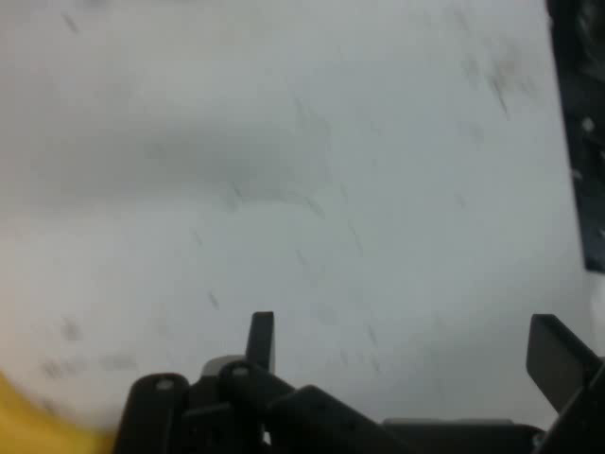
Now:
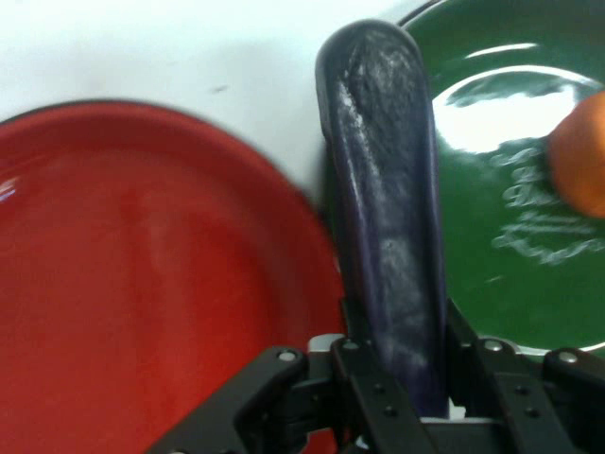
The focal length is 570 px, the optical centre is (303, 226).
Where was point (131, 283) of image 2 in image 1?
out of view
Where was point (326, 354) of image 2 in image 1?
on the gripper
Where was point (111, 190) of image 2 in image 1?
out of view
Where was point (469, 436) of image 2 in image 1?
on the gripper
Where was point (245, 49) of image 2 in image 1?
out of view
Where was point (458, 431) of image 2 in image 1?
on the gripper
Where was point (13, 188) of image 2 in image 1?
out of view
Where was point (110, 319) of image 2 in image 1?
out of view
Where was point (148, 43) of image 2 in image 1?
out of view
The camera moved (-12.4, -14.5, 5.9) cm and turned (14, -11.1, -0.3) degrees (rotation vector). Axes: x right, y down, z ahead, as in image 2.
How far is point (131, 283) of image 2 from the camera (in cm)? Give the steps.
Same point in image 1: out of view, so can't triangulate
Depth ≈ 30.0 cm
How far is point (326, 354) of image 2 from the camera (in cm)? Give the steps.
Same point in image 1: it moves with the camera, so can't triangulate
Depth ≈ 14.6 cm
